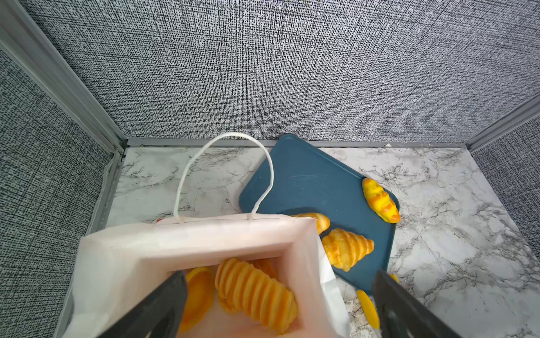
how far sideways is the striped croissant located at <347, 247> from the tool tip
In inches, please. 5.9 right
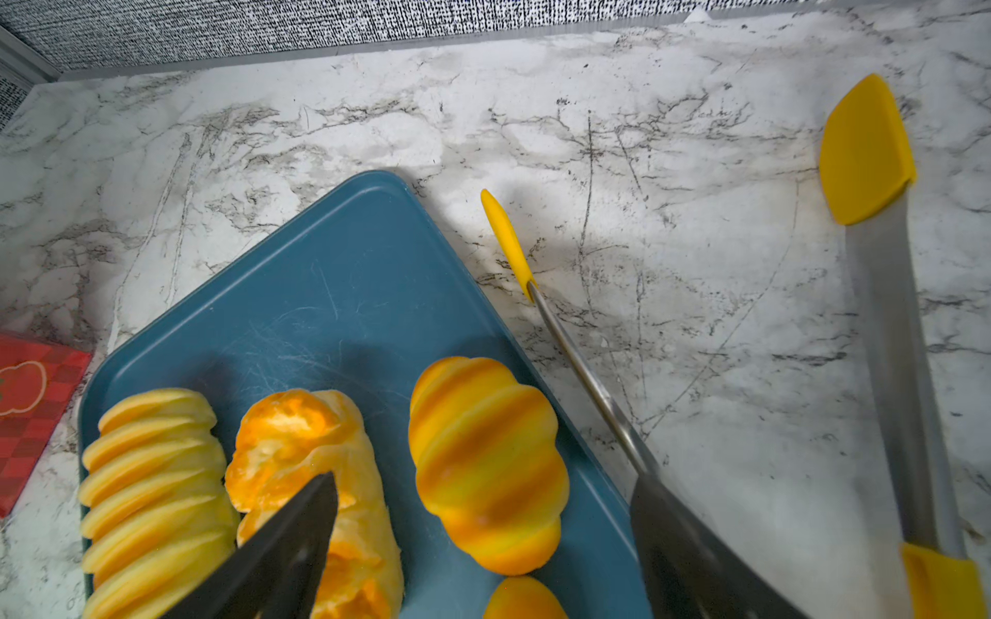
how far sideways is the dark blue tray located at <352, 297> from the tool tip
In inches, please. 3.4 left
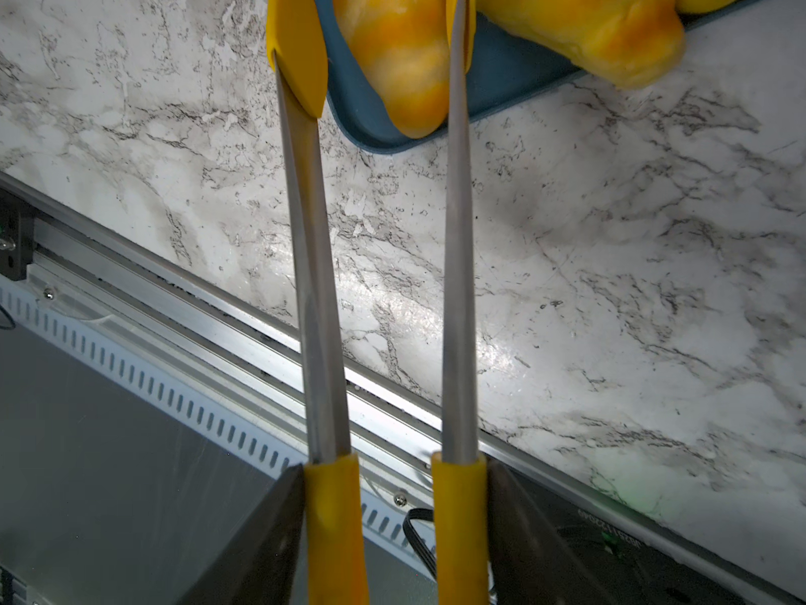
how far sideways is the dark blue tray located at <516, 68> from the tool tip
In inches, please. 2.5 right
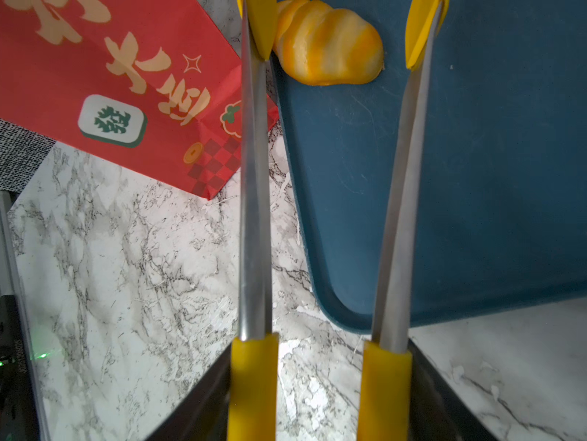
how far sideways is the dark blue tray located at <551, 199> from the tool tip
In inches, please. 5.1 right
